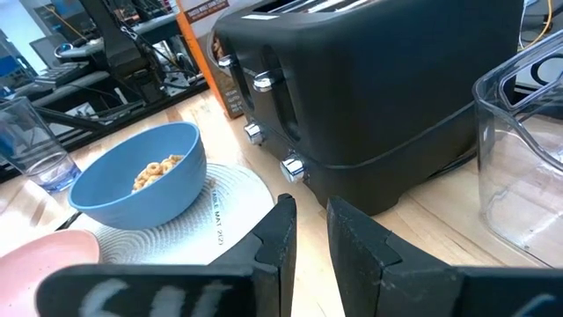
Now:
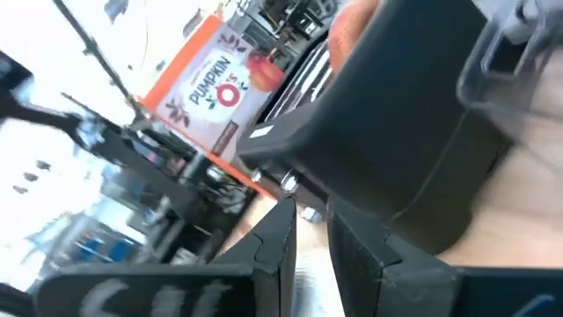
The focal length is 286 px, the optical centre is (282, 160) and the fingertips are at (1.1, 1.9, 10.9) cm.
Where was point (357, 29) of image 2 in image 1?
out of view
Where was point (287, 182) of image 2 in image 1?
[261, 80]
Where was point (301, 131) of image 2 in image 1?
[313, 31]
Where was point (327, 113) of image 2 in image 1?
[351, 28]
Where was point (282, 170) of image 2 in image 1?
[261, 67]
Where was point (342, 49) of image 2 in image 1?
out of view
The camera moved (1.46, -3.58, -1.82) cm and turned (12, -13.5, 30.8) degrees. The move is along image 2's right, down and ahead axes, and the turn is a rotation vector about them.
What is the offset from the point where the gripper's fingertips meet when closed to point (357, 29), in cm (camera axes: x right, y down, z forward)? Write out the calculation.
Match in image 1: out of view, so can't triangulate
Depth by eye ≈ 24.8 cm
Right of the camera = (x - centre x) × depth / focal length = (357 - 282) × 24.8 / 286 = 6.5 cm
Down from the camera = (y - centre y) × depth / focal length = (29 - 160) × 24.8 / 286 = -11.4 cm
From the fingertips = (right, down, depth) - fingertips = (6.5, -11.4, 24.8) - (1.1, 1.9, 10.9) = (5.4, -13.3, 13.9) cm
Between the fingers? no
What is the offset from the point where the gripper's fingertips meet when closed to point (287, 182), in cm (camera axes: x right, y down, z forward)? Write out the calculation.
Match in image 1: (261, 80)
Lens distortion: small
With the camera's turn undone = (261, 80) rotated by (-12, 13.5, -30.8) degrees = (304, 143)
Parallax in y = 143 - 182 = -39 px
Pixels from centre = 143 - 160 = -17 px
Depth = (focal length × move down - pixels from centre × move ahead) / parallax = (286 × (-3.58) - (-17) × (-1.82)) / (-39) = (-1023.88 - 30.94) / (-39) = -1054.82 / (-39) = 27.0 cm
Right of the camera = (x - centre x) × depth / focal length = (287 - 282) × 27.0 / 286 = 0.5 cm
Down from the camera = (y - centre y) × depth / focal length = (182 - 160) × 27.0 / 286 = 2.1 cm
From the fingertips = (right, down, depth) - fingertips = (0.5, 2.1, 27.0) - (1.1, 1.9, 10.9) = (-0.6, 0.2, 16.1) cm
Between the fingers? no
